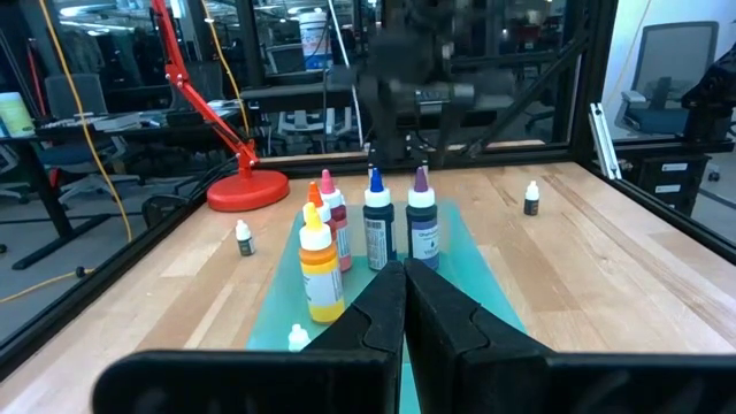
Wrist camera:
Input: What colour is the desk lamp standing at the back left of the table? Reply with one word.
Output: Red
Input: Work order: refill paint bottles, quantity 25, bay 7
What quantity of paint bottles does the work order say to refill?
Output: The work order says to refill 25 paint bottles.
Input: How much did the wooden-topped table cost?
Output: I can't tell the table's price from a photo.
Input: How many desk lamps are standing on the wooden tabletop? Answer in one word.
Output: One
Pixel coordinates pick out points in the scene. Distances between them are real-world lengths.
Input: I'd like to know the distance between the point at (x=613, y=338) and the point at (x=702, y=46). Round it. Tell me briefly.
Output: About 266 cm.
